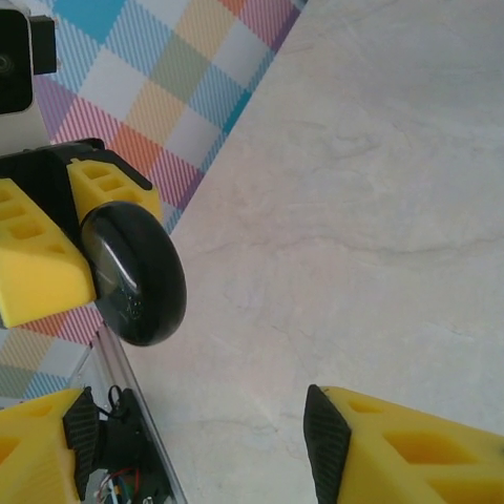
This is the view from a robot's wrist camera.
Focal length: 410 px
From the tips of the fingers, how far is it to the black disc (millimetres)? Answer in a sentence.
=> That's about 42 mm.
